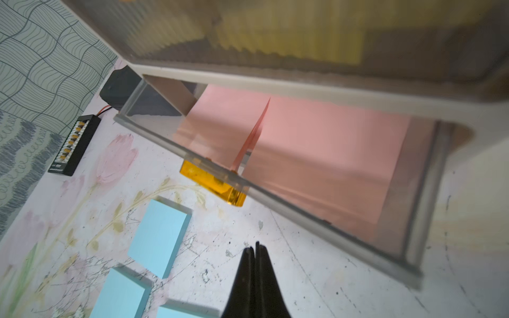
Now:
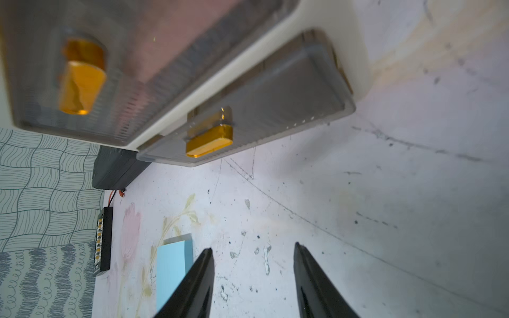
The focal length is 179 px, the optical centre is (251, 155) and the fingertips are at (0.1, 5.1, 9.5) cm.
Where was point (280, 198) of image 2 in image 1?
[290, 241]
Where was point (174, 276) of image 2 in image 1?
[162, 235]
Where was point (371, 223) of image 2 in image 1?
[346, 300]
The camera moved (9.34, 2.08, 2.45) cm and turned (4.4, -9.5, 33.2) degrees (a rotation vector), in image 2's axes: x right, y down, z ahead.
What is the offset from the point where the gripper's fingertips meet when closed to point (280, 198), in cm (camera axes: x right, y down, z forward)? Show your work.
Match in image 1: (290, 241)
Lens distortion: small
Corrected for the turn = (290, 241) rotated by (-4.4, 9.5, -33.2) degrees = (374, 216)
Disparity in x = 374 − 280 = 94 px
Pixels from centre = 374 − 251 = 123 px
Depth = (focal length × move right − pixels from centre × move ahead) ÷ disparity = (179 × 9.34 − 123 × 2.45) ÷ 94 = (1671.86 − 301.35) ÷ 94 = 1370.51 ÷ 94 = 14.6 cm
Right of the camera ≈ 2.4 cm
Down from the camera ≈ 3.3 cm
From the fingertips = (right, down, depth) − fingertips = (2.4, 3.3, 14.6) − (0.1, 5.1, 9.5) = (2.3, -1.8, 5.1) cm
Between the fingers? no
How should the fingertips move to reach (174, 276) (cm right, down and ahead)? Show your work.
Match in image 1: (162, 235)
Lens distortion: small
Corrected for the turn = (162, 235) rotated by (-4.4, 9.5, -33.2) degrees = (252, 276)
Disparity in x = 252 − 174 = 78 px
Pixels from centre = 252 − 251 = 1 px
Depth = (focal length × move right − pixels from centre × move ahead) ÷ disparity = (179 × 9.34 − 1 × 2.45) ÷ 78 = (1671.86 − 2.45) ÷ 78 = 1669.41 ÷ 78 = 21.4 cm
Right of the camera ≈ -9.3 cm
Down from the camera ≈ 13.5 cm
From the fingertips = (right, down, depth) − fingertips = (-9.3, 13.5, 21.4) − (0.1, 5.1, 9.5) = (-9.4, 8.4, 11.9) cm
Between the fingers? no
